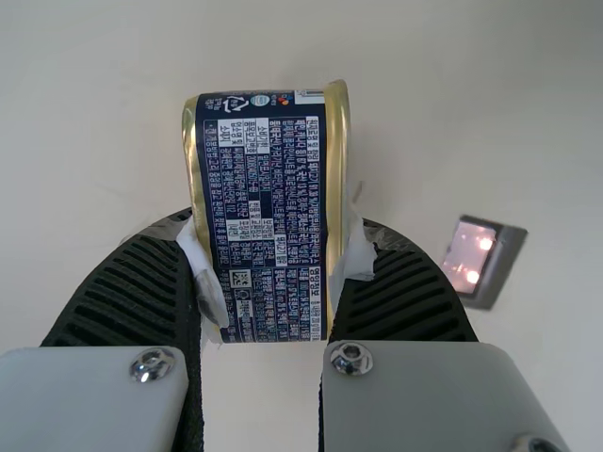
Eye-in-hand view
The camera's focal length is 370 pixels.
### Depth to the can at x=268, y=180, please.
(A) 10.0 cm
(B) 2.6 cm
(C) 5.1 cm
A

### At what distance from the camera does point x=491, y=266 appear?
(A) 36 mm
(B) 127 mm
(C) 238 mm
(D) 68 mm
C

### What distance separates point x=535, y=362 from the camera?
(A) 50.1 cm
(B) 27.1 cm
B

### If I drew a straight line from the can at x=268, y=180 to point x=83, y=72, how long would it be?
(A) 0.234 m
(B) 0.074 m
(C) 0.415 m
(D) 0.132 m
D

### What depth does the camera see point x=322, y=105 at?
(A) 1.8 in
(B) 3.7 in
B

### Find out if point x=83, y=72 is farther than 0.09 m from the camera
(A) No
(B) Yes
B

